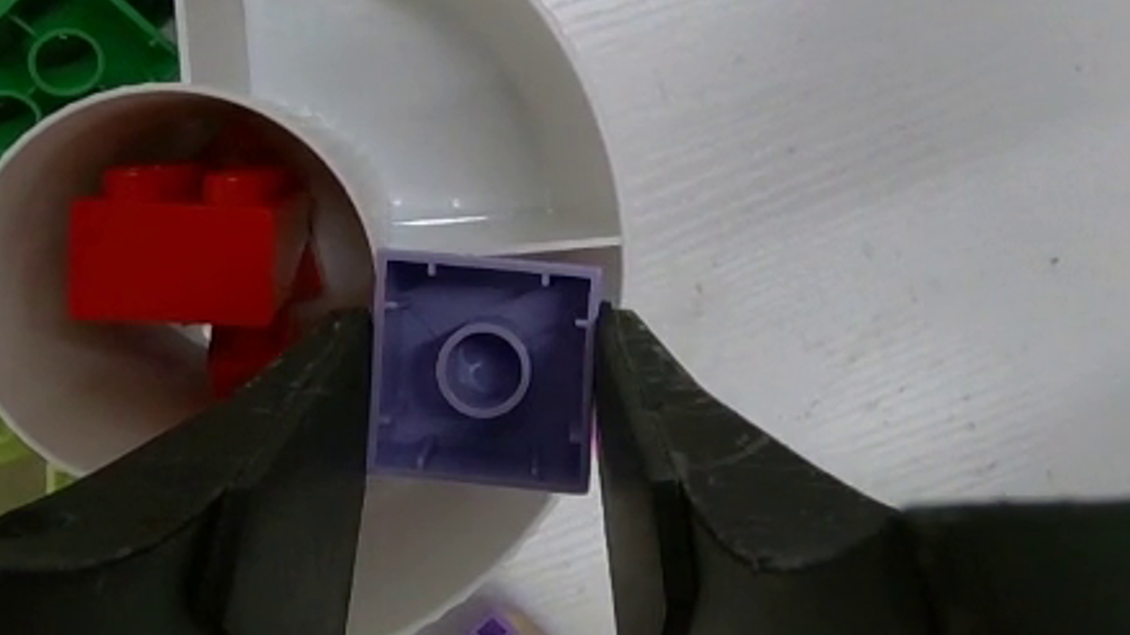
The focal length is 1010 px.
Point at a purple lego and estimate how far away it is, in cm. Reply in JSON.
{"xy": [483, 378], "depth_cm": 14.7}
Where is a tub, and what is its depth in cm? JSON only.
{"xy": [408, 52], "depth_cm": 25.7}
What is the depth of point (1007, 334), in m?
0.292
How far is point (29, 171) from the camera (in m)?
0.149
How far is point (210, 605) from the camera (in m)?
0.072
